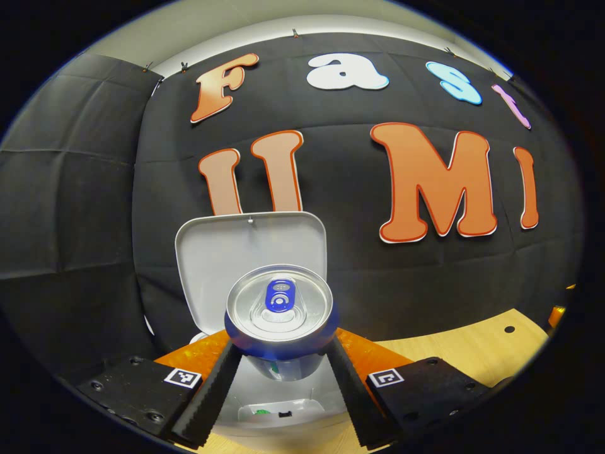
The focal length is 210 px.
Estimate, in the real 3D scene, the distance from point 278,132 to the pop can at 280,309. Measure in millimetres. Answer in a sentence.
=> I'd say 473 mm.
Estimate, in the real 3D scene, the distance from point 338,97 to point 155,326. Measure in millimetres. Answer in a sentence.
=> I'd say 1098 mm.
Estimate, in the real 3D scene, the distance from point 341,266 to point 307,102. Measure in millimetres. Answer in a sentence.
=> I'd say 494 mm.
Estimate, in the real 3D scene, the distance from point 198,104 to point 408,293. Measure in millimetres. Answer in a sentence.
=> I'd say 955 mm.
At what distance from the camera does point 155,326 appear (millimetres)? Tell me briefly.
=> About 556 mm.
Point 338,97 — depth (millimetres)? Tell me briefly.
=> Depth: 425 mm.
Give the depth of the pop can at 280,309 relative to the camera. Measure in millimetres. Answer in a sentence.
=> It's about 99 mm away.
